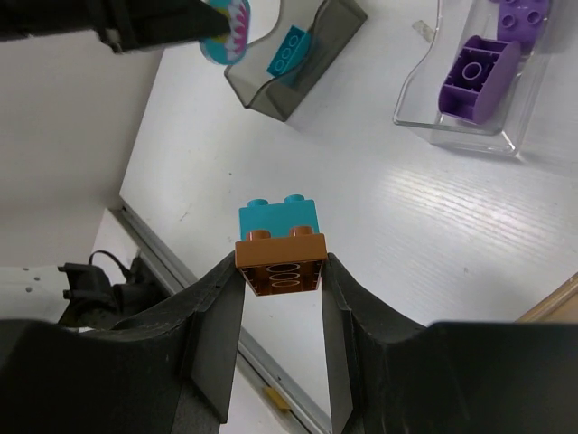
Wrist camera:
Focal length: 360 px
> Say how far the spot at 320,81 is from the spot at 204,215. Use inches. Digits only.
10.2
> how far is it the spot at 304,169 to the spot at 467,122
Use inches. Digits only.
7.1
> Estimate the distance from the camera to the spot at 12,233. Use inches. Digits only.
26.4
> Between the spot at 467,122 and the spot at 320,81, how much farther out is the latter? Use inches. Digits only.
4.6
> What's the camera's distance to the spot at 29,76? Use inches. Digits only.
23.5
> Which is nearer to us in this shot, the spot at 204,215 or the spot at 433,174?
spot at 433,174
